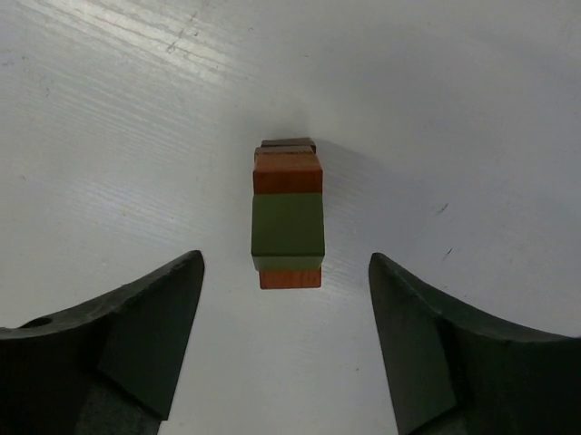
Prompt: How far away from the fingertips is the orange block @ (273, 280), in millimetres? Format: JSON
Response: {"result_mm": 23}

Prompt: hand lined up w/ the olive green block @ (287, 219) to within 20 millimeters? Format: JSON
Response: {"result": true}

Prompt: How far is the olive green block @ (287, 219) in front of your fingers, counting only the gripper's forward direction, in millimetres? Format: JSON
Response: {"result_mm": 15}

